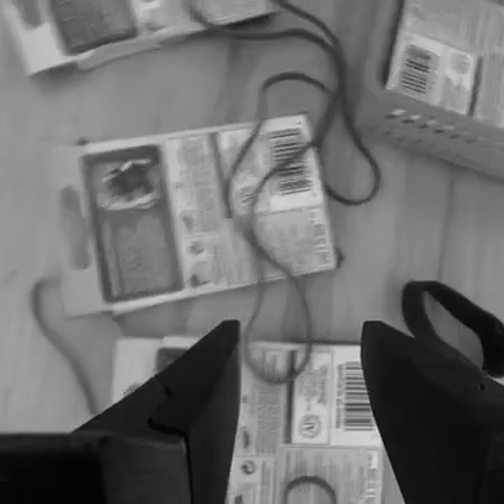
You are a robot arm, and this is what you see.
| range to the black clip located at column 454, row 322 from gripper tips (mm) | 129 |
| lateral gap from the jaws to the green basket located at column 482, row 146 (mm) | 78 to the right |
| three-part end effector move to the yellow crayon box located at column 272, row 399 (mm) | 6 to the left; 62 down; 57 forward |
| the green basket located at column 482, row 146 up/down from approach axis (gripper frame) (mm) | 35 up |
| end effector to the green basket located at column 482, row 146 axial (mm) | 88 |
